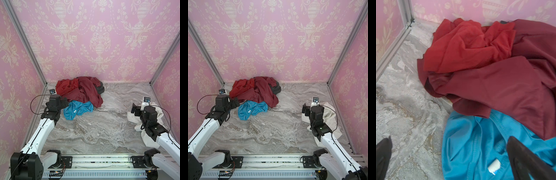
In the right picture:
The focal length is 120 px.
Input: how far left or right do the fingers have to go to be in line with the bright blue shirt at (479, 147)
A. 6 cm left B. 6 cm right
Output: B
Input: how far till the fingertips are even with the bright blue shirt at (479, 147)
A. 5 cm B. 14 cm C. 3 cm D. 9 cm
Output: D
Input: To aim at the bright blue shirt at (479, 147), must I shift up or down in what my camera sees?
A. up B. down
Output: B
